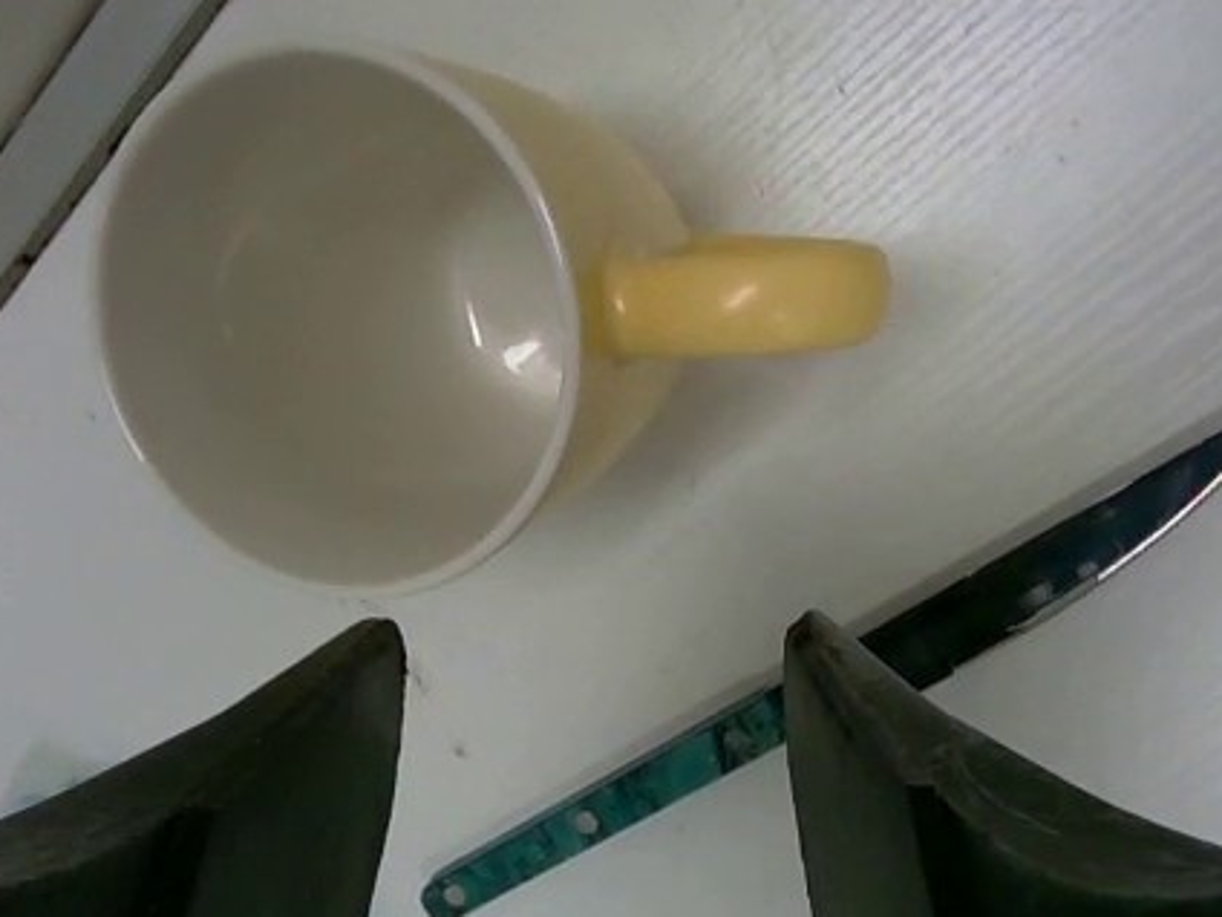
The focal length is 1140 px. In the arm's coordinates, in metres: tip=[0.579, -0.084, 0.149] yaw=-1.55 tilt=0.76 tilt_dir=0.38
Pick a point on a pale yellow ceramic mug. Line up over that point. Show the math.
Pale yellow ceramic mug: pixel (404, 295)
Going straight down, the gripper lands at: (772, 495)
Error right in the image ≈ -0.072 m
Error up in the image ≈ 0.046 m
Image right, in the arm's axes = (cos(yaw), sin(yaw)) = (cos(-1.55), sin(-1.55)) = (0.021, -1.000)
Image up, in the arm's axes = (-sin(yaw), cos(yaw)) = (1.000, 0.021)
Move = error right * image right + error up * image up = -0.072 * (0.021, -1.000) + 0.046 * (1.000, 0.021) = (0.044, 0.073) m
New position = tip + move = (0.579, -0.084) + (0.044, 0.073) = (0.623, -0.011) m
Distance to move = sqrt(0.044^2 + 0.073^2) = 0.085 m
Lined up already (within 0.02 m)? 0.085 >= 0.02, so no
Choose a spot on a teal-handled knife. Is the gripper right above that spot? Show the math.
Teal-handled knife: pixel (1038, 578)
Going straight down, the gripper lands at: (772, 495)
Error right in the image ≈ 0.057 m
Error up in the image ≈ -0.015 m
Image right, in the arm's axes = (cos(yaw), sin(yaw)) = (cos(-1.55), sin(-1.55)) = (0.021, -1.000)
Image up, in the arm's axes = (-sin(yaw), cos(yaw)) = (1.000, 0.021)
Move = error right * image right + error up * image up = 0.057 * (0.021, -1.000) + (-0.015) * (1.000, 0.021) = (-0.014, -0.057) m
New position = tip + move = (0.579, -0.084) + (-0.014, -0.057) = (0.565, -0.141) m
Distance to move = sqrt((-0.014)^2 + (-0.057)^2) = 0.059 m
Lined up (within 0.02 m)? 0.059 >= 0.02, so no
